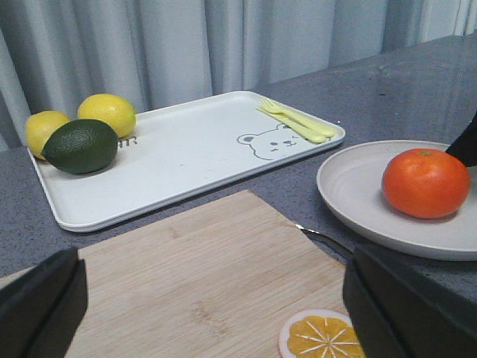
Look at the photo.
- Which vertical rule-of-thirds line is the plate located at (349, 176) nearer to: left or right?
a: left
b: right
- b
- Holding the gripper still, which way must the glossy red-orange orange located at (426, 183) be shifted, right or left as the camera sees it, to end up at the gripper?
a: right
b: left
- b
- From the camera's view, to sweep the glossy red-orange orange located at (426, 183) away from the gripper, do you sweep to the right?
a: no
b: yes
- b
